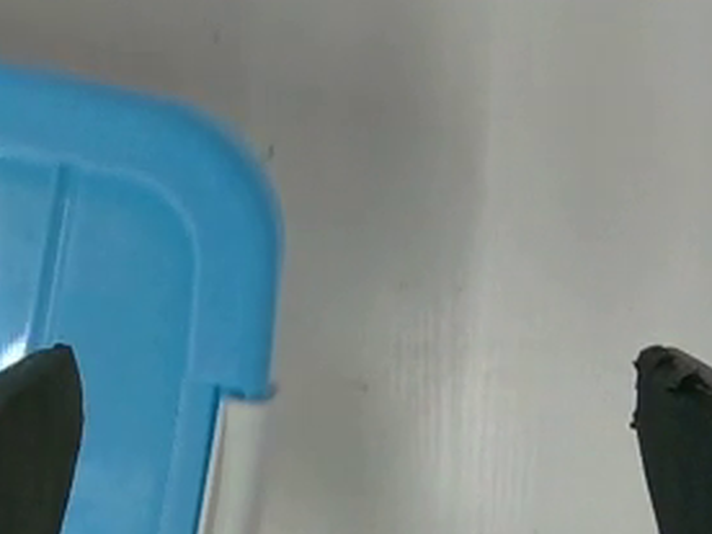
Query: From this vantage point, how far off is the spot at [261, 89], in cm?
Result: 45.4
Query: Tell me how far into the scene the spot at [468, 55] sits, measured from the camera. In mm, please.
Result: 453
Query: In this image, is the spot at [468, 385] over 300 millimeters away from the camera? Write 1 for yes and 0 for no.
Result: 1
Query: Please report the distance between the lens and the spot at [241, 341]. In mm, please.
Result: 274
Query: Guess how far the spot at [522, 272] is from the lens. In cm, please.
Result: 46.0
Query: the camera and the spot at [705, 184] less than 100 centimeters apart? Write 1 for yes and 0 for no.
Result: 1
